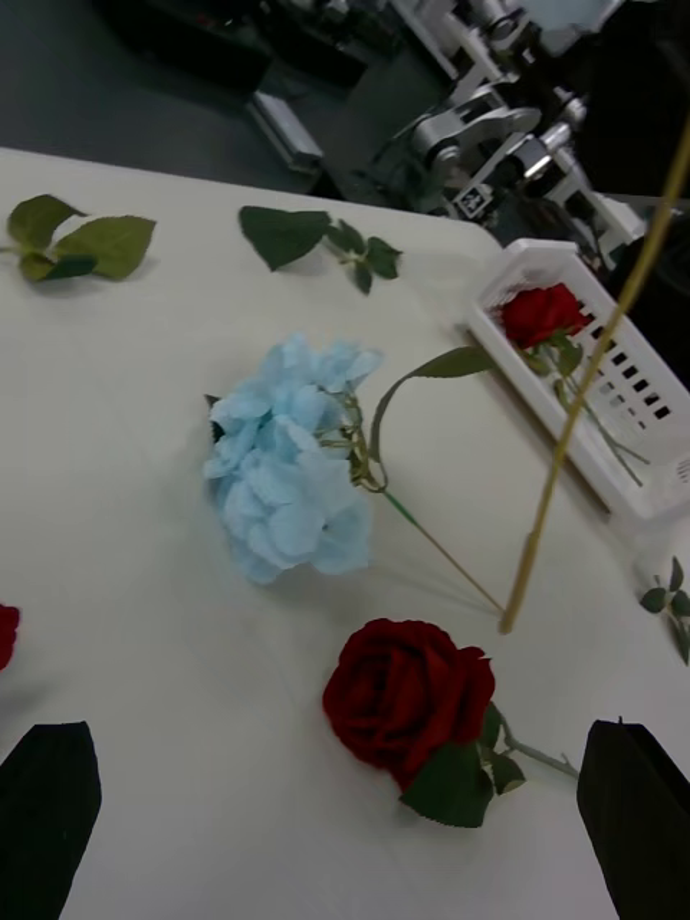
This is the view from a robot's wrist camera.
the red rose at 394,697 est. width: 81 mm.
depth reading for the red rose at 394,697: 280 mm.
